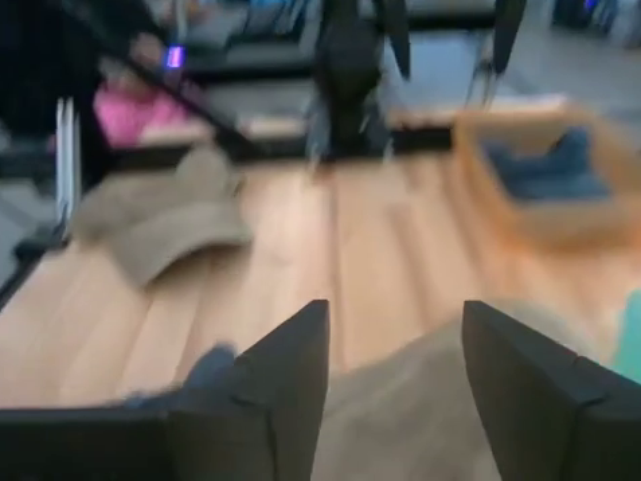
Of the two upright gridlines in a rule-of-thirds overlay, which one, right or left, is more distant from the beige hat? right
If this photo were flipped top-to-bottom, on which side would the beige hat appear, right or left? left
